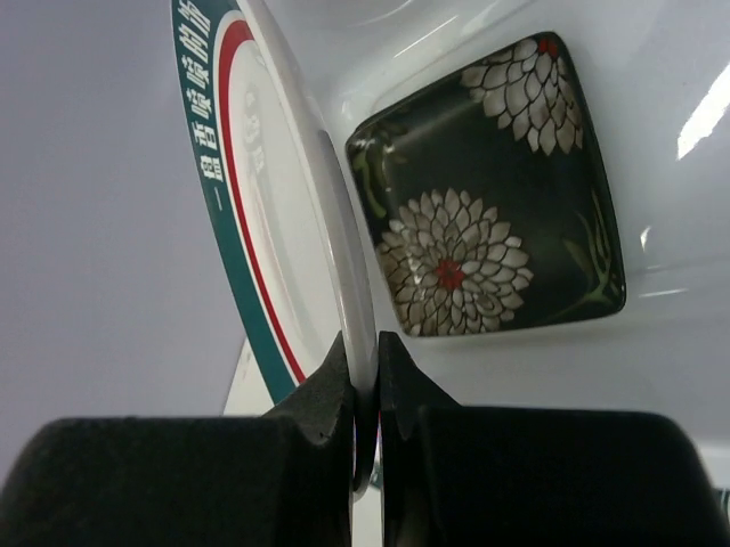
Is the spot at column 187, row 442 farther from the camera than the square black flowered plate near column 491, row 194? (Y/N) N
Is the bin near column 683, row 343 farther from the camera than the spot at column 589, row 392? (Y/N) N
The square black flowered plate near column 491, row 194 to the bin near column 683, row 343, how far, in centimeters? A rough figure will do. 17 centimeters
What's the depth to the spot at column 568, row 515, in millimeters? 30 millimeters
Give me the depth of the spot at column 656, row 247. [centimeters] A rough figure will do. 30 centimeters
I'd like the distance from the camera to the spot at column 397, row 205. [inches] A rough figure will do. 15 inches
